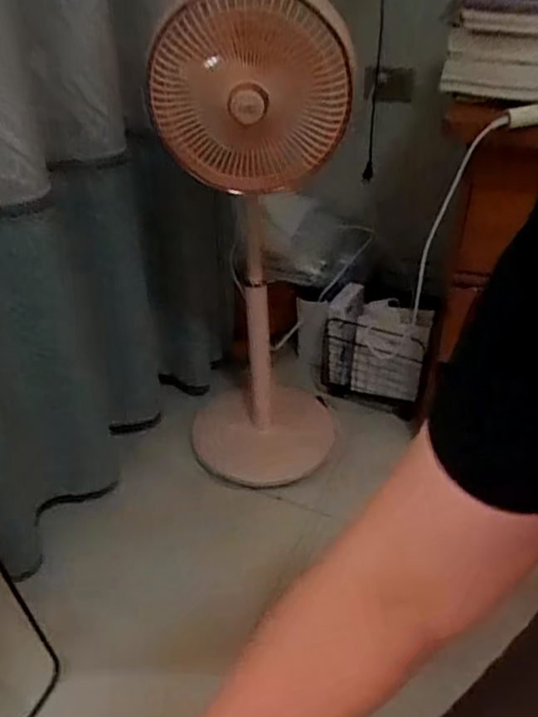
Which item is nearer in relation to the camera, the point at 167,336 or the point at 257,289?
the point at 257,289

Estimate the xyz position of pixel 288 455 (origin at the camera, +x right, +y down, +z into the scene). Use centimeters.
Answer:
(4.3, 20.8, 131.6)

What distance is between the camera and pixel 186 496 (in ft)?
4.08

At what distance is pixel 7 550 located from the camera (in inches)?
42.79

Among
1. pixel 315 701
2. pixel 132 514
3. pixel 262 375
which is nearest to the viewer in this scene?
pixel 315 701

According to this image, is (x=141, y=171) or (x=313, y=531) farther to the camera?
(x=313, y=531)

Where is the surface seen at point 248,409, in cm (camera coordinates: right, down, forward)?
(-4.8, 11.9, 142.3)

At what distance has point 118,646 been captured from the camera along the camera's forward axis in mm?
1106

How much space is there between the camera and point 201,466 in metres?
1.28

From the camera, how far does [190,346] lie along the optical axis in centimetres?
142.5

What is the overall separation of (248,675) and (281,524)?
0.88 metres

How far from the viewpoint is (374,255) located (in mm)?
1449

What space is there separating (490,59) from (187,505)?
947 millimetres

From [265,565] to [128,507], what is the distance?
11.61 inches

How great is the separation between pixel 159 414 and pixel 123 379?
0.12 meters

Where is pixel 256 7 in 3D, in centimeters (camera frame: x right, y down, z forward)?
(-1.5, -41.7, 71.8)

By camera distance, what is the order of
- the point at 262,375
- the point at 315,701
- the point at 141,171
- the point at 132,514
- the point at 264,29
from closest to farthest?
the point at 315,701, the point at 264,29, the point at 141,171, the point at 132,514, the point at 262,375

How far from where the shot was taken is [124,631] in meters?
1.12

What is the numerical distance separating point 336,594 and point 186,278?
985mm

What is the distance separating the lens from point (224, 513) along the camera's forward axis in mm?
1241

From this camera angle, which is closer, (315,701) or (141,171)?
(315,701)

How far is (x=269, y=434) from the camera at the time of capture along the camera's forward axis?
136.0cm

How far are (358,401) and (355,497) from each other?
0.28 m
